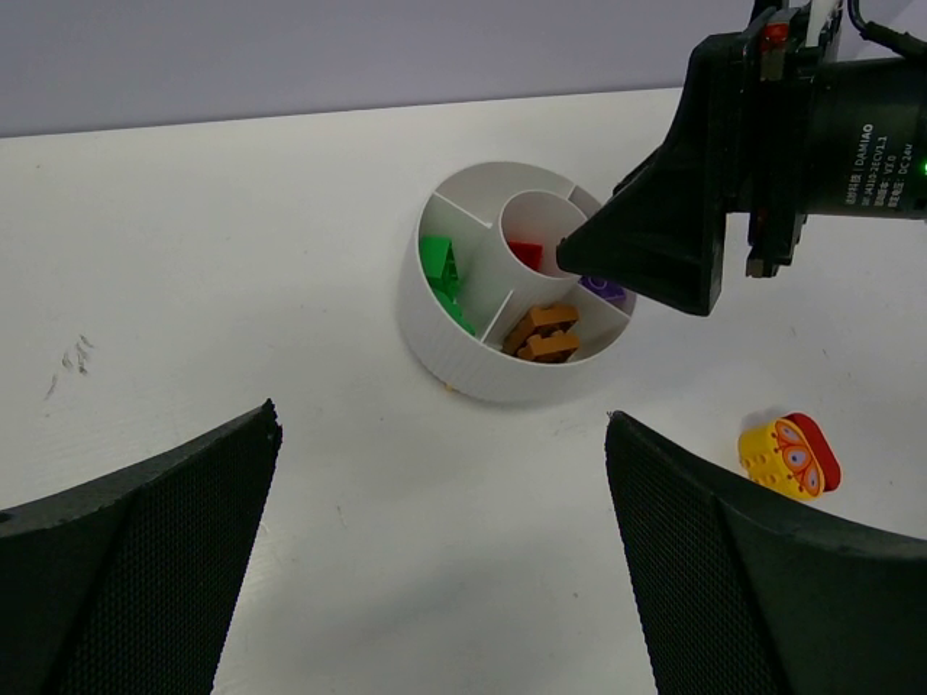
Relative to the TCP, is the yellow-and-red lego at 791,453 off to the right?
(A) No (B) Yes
(B)
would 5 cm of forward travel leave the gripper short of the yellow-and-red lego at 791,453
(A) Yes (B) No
(A)
